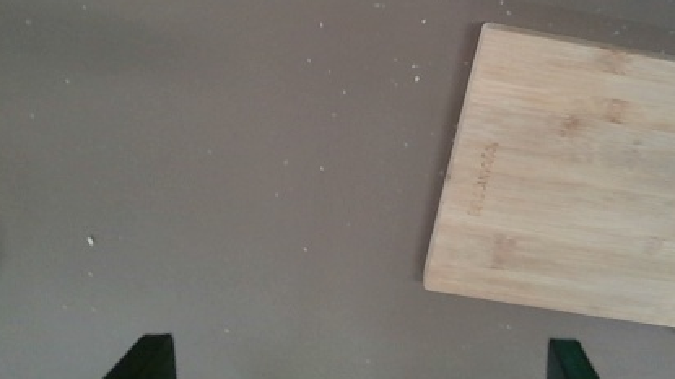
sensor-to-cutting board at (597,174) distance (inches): 19.3
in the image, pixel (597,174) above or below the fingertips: above
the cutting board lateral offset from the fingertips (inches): 6.3 right
